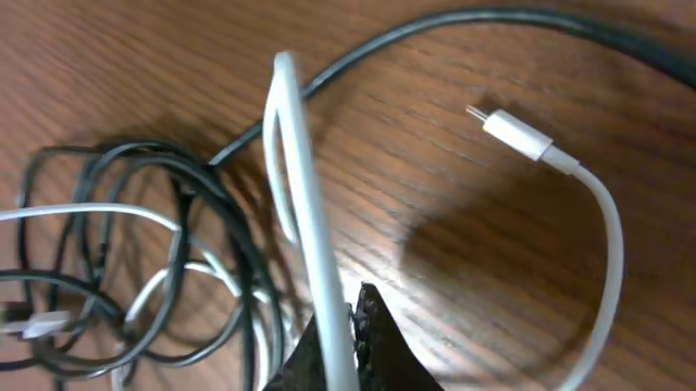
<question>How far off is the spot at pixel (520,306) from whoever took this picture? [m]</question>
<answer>It's about 0.100 meters away.</answer>
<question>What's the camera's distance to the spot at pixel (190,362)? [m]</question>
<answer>The camera is 0.151 meters from the spot at pixel (190,362).</answer>
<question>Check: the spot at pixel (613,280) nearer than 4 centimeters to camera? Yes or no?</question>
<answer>no</answer>
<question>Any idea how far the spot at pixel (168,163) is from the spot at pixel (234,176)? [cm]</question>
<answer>Straight line: 2.8 centimeters.</answer>
